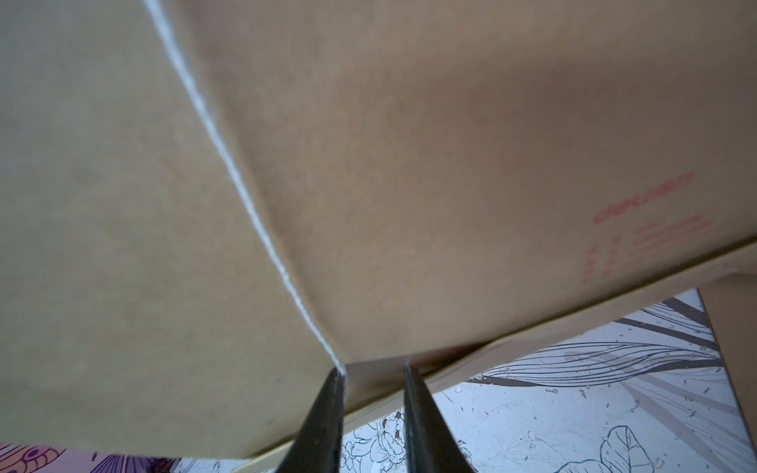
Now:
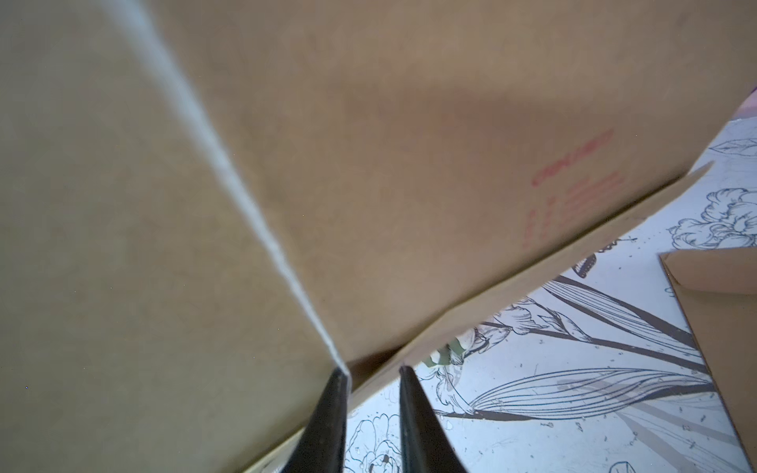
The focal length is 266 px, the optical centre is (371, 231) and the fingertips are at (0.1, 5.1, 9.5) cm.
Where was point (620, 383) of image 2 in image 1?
[627, 356]
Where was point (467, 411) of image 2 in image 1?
[476, 377]
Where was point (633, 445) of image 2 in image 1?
[634, 411]
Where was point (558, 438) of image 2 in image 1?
[561, 403]
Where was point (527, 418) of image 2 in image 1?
[533, 385]
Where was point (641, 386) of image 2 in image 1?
[647, 360]
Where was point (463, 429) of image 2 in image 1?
[471, 392]
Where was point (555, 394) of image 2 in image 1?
[561, 364]
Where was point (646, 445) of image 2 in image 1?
[647, 412]
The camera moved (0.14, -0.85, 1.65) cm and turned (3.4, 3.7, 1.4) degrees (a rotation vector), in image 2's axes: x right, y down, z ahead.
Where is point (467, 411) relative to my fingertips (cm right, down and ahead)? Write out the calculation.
Match in image 1: (476, 377)
Lens distortion: small
With the camera's turn undone = (476, 377) rotated by (-3.4, -3.7, -1.4) degrees = (464, 392)
Parallax in y = 392 - 411 = -19 px
Pixels from centre = 392 - 231 = 161 px
Depth = (focal length · move down - pixels from centre · move ahead) / parallax = (266 · (-0.85) - 161 · 1.65) / (-19) = (-226.1 - 265.65) / (-19) = -491.75 / (-19) = 25.9 cm
Right of the camera ≈ 9.3 cm
Down from the camera ≈ 16.4 cm
From the fingertips = (right, down, depth) - fingertips = (9.3, 16.4, 25.9) - (0.1, 5.1, 9.5) = (9.2, 11.3, 16.4) cm
Between the fingers? no
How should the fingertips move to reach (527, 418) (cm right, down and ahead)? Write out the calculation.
Match in image 1: (533, 385)
Lens distortion: small
With the camera's turn undone = (533, 385) rotated by (-3.4, -3.7, -1.4) degrees = (519, 397)
Parallax in y = 397 - 418 = -21 px
Pixels from centre = 397 - 231 = 166 px
Depth = (focal length · move down - pixels from centre · move ahead) / parallax = (266 · (-0.85) - 166 · 1.65) / (-21) = (-226.1 - 273.9) / (-21) = -500 / (-21) = 23.8 cm
Right of the camera ≈ 14.0 cm
Down from the camera ≈ 15.6 cm
From the fingertips = (right, down, depth) - fingertips = (14.0, 15.6, 23.8) - (0.1, 5.1, 9.5) = (13.9, 10.5, 14.3) cm
Between the fingers? no
